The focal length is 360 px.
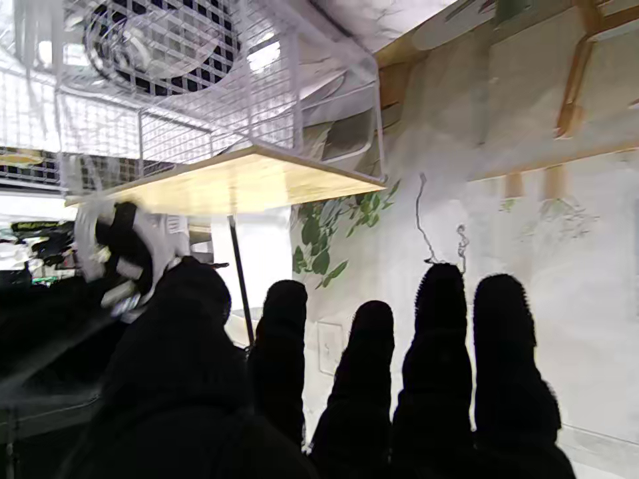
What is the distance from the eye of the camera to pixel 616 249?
1.427 feet

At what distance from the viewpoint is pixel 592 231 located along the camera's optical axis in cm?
45.9

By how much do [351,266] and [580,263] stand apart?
46.0cm

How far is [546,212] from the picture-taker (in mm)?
510

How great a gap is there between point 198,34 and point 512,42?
20.64 inches

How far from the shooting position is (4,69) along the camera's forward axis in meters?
0.471

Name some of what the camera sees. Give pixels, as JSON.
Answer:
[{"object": "mesh drawer", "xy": [143, 87]}]

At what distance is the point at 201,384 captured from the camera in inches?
2.40

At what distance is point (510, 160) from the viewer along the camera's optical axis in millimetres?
566

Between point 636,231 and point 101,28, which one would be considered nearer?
point 101,28

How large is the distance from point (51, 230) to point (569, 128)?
2.317m

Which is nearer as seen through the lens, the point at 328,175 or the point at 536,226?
the point at 328,175

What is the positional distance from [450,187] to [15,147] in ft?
2.910

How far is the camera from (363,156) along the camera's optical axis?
0.875 m

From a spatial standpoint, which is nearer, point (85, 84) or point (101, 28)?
point (101, 28)

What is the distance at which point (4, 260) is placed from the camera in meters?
1.741

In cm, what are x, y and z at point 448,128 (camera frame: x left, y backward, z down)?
(-24.3, -67.4, -20.8)

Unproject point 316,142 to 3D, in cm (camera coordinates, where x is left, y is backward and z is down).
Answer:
(0.6, -100.2, -26.2)
